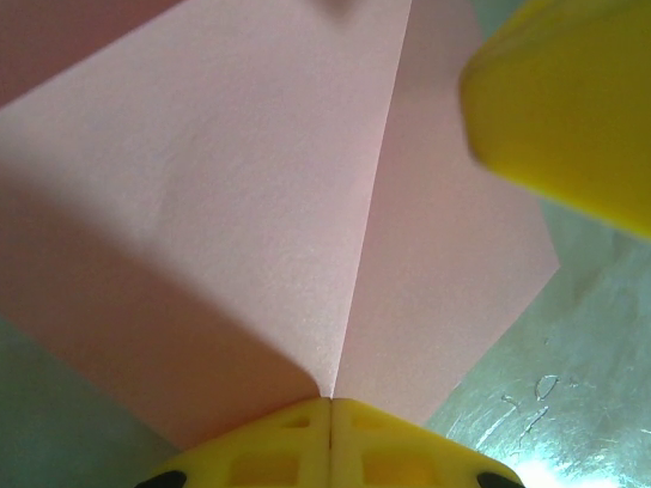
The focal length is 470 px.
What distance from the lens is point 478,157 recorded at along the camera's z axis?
7.1 cm

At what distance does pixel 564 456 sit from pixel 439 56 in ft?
0.418

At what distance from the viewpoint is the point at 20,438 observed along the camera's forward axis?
0.067 meters

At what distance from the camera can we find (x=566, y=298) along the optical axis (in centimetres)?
13.3

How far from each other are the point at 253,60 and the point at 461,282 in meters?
0.067

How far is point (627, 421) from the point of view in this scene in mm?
165

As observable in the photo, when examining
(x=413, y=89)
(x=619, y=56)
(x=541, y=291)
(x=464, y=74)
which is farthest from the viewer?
(x=541, y=291)

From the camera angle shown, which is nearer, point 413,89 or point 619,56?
point 619,56

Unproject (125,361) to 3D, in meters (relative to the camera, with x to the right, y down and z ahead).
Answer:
(-0.031, 0.018, 0.073)

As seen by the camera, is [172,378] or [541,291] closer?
[172,378]

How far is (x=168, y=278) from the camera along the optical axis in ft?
0.244

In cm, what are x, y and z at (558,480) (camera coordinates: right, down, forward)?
(7.4, 7.5, 14.6)

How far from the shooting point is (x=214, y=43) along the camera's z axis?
73 millimetres

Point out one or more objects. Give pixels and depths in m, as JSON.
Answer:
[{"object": "paper", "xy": [250, 200], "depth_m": 0.080}]

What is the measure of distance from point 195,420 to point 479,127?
0.066 meters

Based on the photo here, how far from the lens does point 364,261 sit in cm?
9.4

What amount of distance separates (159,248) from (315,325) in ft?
0.108

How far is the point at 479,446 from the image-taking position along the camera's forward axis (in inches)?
4.82
